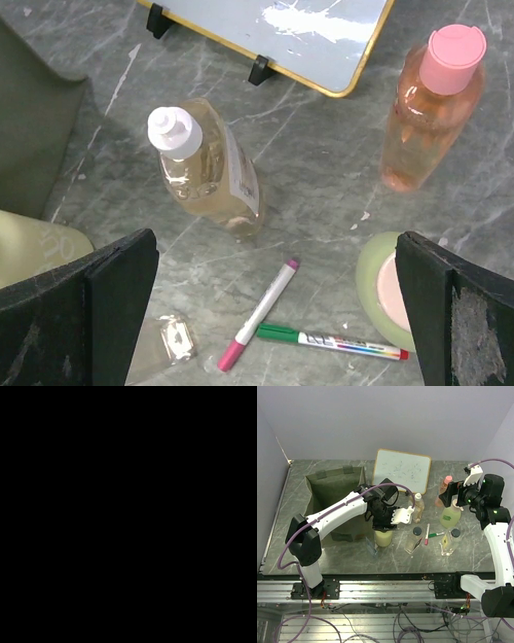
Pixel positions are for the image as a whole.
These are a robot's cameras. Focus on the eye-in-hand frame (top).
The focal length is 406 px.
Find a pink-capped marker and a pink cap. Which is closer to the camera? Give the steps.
Pink-capped marker: pixel (260, 316), depth: about 38.6 cm
Pink cap: pixel (453, 54), depth: about 21.9 cm
Depths: 21.9 < 38.6
Answer: pink cap
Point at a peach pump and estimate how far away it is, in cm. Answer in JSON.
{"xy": [387, 289], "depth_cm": 21.2}
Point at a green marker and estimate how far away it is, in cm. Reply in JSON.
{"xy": [330, 340], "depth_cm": 37.2}
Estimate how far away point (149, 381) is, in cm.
39.3
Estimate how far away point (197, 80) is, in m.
0.471
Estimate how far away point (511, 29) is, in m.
0.436
